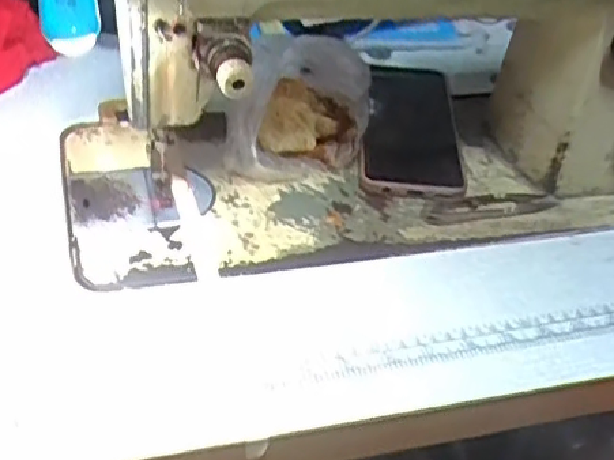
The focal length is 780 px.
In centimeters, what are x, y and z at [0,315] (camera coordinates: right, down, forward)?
(-17.5, 4.9, 44.4)

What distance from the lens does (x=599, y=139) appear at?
529 mm

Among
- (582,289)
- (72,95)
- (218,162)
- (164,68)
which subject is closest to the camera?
(164,68)

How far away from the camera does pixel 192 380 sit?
466 mm

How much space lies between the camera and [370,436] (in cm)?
42.2

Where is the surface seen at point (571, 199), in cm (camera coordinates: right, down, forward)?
(18.6, -2.2, 55.6)

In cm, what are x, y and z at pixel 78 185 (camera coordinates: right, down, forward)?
(-15.4, -3.0, 52.5)

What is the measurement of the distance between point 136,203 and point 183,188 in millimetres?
34

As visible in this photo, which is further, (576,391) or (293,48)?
(293,48)

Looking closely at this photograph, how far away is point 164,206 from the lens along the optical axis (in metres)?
0.52

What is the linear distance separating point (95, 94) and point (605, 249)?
0.39 m

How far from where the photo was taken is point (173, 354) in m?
0.47

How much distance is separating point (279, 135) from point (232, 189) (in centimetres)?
5.2

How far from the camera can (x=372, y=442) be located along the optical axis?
1.401ft

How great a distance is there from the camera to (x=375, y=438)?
0.42 m

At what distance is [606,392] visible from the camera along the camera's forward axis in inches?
18.11

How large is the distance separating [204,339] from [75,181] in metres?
0.15

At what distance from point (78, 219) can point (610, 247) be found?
352mm

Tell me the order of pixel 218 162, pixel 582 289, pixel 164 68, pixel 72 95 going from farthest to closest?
pixel 72 95 > pixel 218 162 > pixel 582 289 > pixel 164 68

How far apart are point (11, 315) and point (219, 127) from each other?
0.21m

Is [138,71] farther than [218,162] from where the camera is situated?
No

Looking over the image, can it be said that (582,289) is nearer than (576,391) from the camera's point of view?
No

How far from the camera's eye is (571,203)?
0.55 meters
